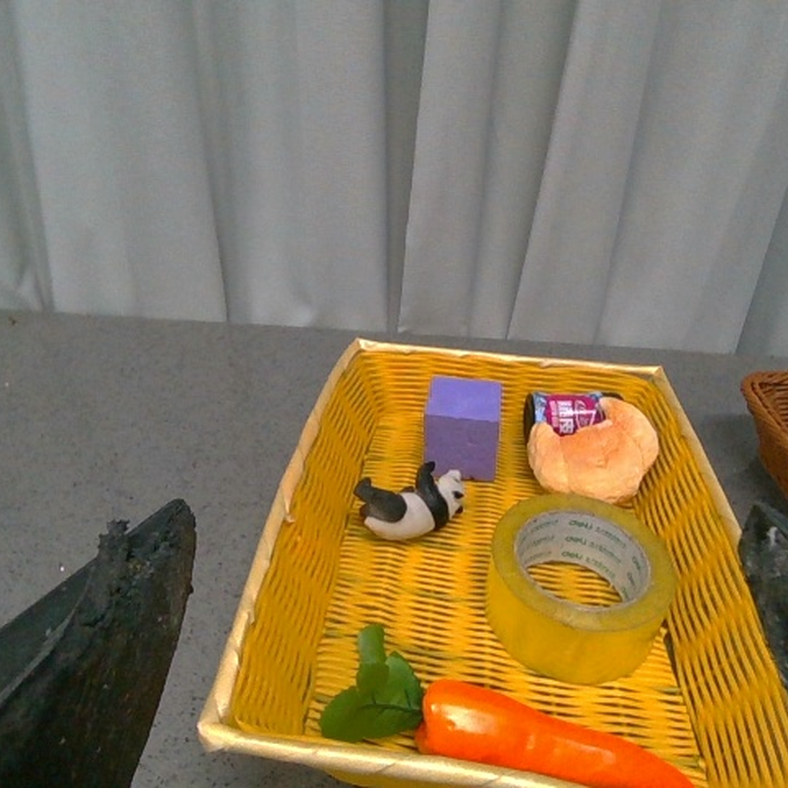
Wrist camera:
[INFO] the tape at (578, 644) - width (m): 0.099
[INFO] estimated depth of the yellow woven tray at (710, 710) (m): 0.353
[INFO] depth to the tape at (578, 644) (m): 0.354
